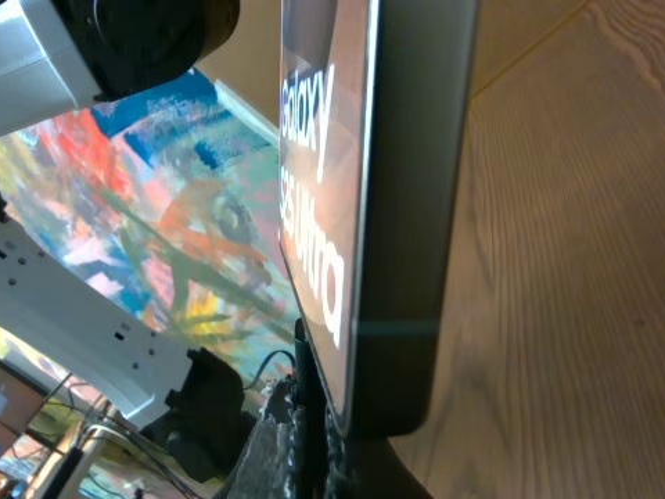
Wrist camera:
What is the depth value of the point at column 20, row 388? 140.8 cm.
How far does the point at column 20, row 388 sit from the point at column 529, row 384? I get 163.9 cm.
Work out how far the point at column 531, row 35 is from the point at column 17, row 323. It's about 72.1 cm.
Say which is nearer to the lens: the point at column 531, row 35 or the point at column 111, row 173. The point at column 531, row 35 sits closer.
